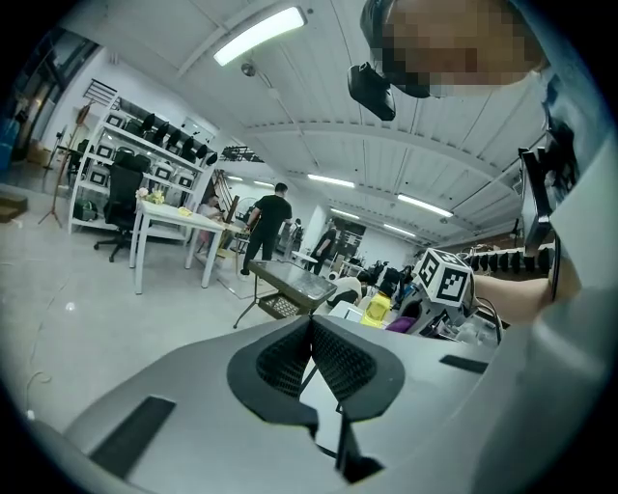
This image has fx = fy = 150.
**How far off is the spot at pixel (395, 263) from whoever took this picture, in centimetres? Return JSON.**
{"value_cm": 463.9}

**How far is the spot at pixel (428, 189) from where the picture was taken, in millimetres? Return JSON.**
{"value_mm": 2575}

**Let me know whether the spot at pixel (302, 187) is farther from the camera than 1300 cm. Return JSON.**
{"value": false}

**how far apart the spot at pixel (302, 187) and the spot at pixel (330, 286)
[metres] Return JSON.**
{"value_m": 4.754}

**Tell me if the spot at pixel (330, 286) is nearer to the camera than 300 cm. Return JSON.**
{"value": true}

